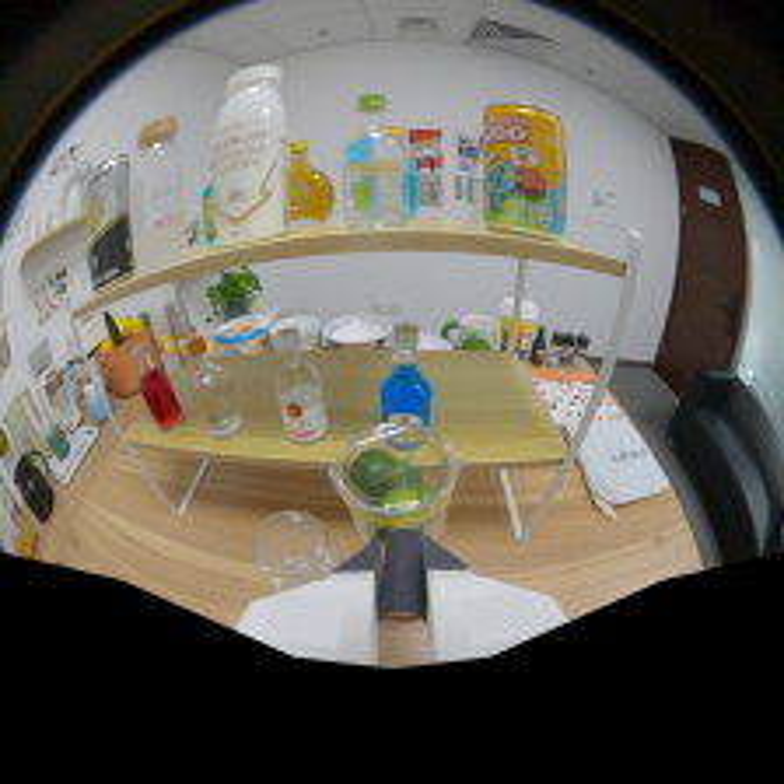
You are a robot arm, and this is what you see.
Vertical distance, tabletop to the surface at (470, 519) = 0.000 m
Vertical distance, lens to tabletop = 0.338 m
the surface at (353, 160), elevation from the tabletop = 0.372 m
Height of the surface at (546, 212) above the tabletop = 0.346 m
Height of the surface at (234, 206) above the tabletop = 0.354 m
